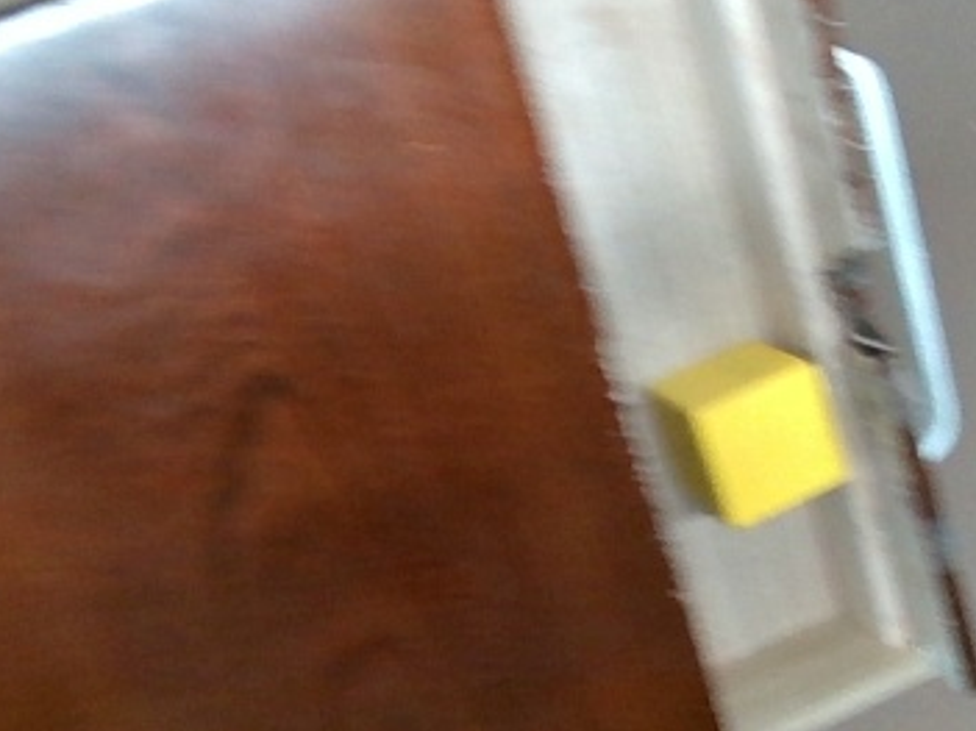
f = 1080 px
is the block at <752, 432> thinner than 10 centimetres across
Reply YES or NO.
YES.

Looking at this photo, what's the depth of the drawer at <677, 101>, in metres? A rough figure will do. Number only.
0.41

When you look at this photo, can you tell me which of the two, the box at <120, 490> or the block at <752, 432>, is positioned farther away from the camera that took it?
block

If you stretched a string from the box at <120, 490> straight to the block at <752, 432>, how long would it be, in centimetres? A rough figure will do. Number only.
22

